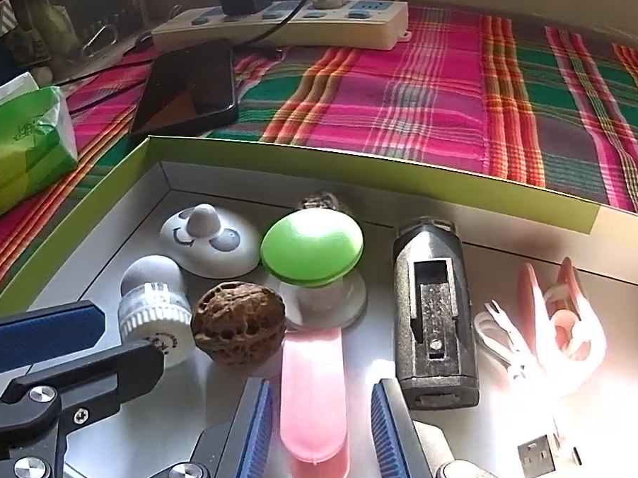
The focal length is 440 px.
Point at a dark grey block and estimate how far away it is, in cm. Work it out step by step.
Location: (435, 315)
Edge pixels: (395, 318), (471, 312)
Size in pixels = √((471 − 395)² + (318 − 312)²) = 76 px
Actual size ≈ 2.4 cm
Distance = focal length × actual size ÷ size in pixels = 440 × 2.4 ÷ 76 = 13.9 cm
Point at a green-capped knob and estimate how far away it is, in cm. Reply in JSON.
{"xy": [314, 245], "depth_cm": 14.0}
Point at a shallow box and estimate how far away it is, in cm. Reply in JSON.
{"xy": [362, 167], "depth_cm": 16.5}
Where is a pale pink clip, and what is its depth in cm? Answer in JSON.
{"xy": [564, 320], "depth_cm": 12.8}
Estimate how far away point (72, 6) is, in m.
0.381
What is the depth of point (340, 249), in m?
0.138
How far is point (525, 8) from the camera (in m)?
0.372
